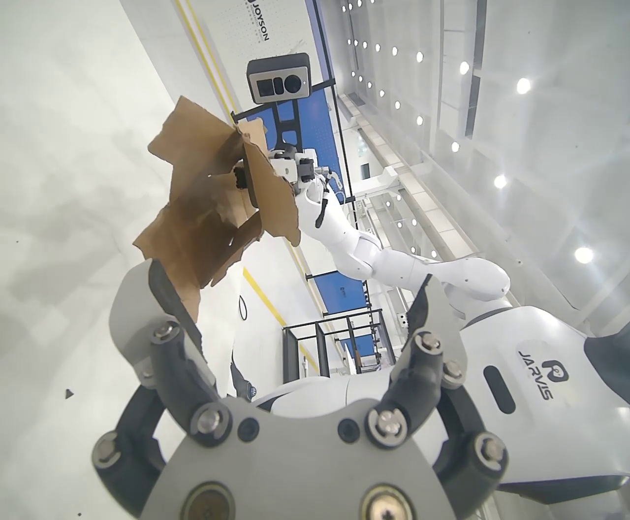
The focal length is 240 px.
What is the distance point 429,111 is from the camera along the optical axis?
488.0 centimetres

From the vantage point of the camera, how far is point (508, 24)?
289.2 cm

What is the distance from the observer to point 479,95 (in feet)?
12.437

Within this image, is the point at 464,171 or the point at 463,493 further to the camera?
the point at 464,171

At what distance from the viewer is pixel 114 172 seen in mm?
289

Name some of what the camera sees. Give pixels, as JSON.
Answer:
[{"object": "carton", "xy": [207, 207]}]

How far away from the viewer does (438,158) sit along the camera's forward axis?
5.132m

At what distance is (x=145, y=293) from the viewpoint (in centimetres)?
8.4

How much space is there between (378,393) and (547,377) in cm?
26.0

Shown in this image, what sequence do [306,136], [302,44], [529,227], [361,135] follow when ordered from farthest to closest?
1. [361,135]
2. [529,227]
3. [306,136]
4. [302,44]

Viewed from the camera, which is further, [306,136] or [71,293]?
[306,136]

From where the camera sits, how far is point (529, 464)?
10.78 inches

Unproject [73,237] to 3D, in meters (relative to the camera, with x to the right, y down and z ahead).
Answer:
(-0.229, -0.028, 0.224)

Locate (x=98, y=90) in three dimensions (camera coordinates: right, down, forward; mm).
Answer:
(-264, -226, 281)

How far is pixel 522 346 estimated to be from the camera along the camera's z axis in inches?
13.39

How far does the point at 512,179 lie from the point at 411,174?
2.359 m

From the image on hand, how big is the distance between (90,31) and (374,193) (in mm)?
6378

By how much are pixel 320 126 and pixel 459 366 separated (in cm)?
309.8
